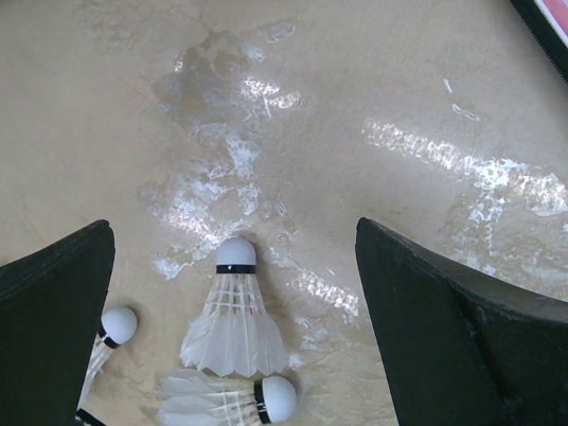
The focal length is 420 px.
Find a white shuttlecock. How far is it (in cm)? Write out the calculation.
Position in the image: (197, 398)
Edge pixels: (160, 397), (296, 397)
Span in pixels = 296 - 160 = 136 px
Real span: about 8.6 cm
Distance = focal length * real span / span in pixels = 420 * 8.6 / 136 = 26.6 cm
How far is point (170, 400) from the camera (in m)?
0.253
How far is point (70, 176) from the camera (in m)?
0.344
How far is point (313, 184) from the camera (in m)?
0.276
